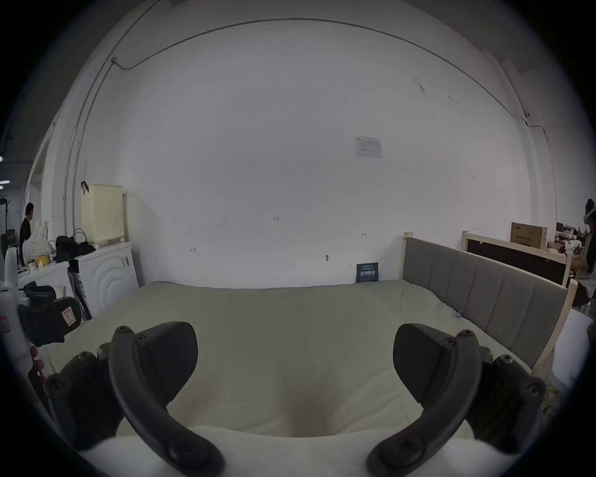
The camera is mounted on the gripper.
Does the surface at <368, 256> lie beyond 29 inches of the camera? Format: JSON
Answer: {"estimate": true}
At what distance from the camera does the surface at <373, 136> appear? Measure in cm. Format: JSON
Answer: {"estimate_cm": 109.4}
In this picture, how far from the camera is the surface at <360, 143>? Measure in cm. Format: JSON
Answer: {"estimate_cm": 110.1}
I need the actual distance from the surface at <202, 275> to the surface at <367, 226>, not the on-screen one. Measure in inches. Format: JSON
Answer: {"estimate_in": 49.5}
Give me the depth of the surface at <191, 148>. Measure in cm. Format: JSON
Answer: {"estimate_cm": 104.1}
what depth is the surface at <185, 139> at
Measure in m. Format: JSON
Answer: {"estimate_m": 1.026}
